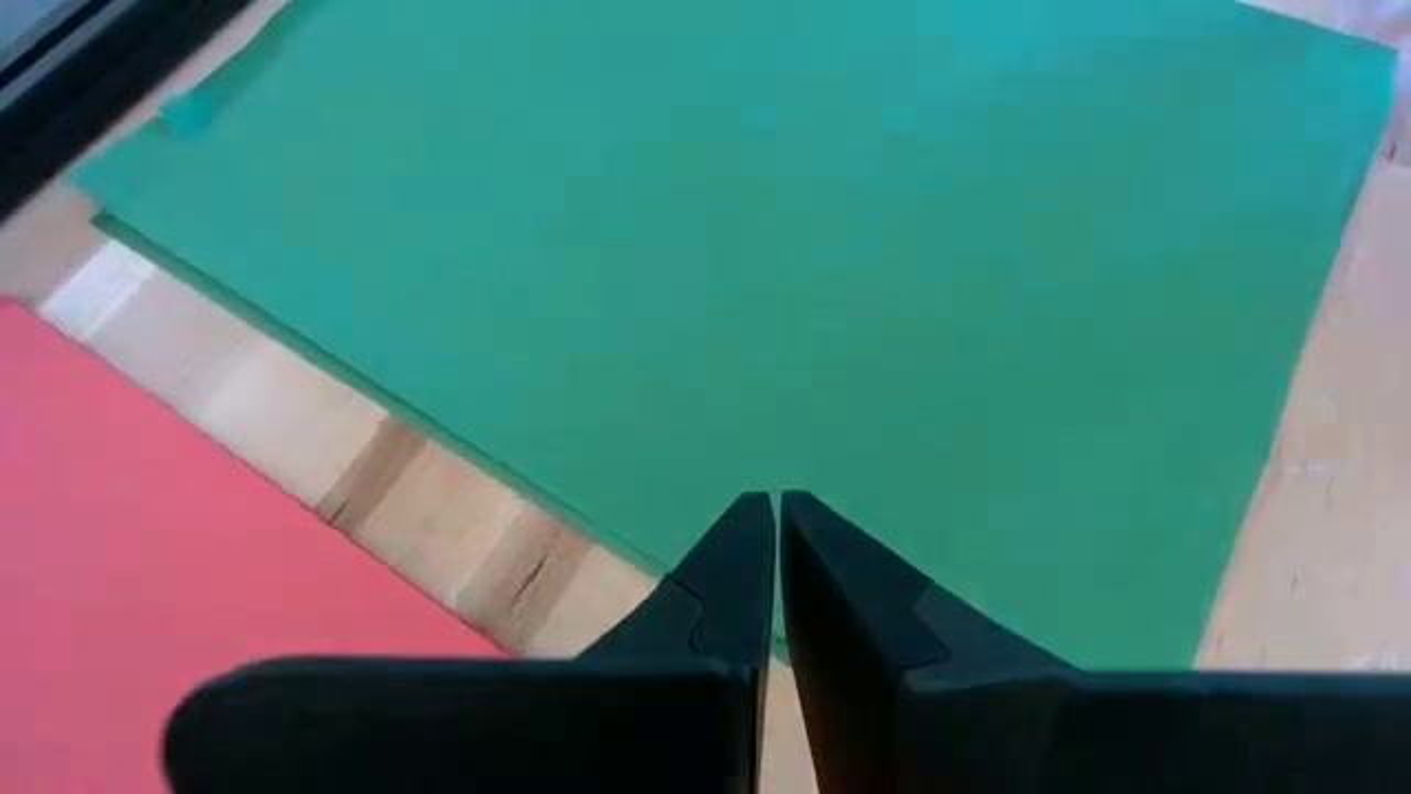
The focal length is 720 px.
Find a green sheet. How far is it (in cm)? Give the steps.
Pixel: (885, 252)
Edge pixels: (168, 115), (1292, 363)
Apparent span = √((1292 − 168)² + (363 − 115)²) = 1151 px
Physical span ≈ 33.4 cm
Distance from the camera = focal length × physical span / apparent span = 720 × 33.4 / 1151 = 20.9 cm
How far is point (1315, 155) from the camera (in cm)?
19.9
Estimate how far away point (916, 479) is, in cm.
16.9
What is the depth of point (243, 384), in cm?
18.9
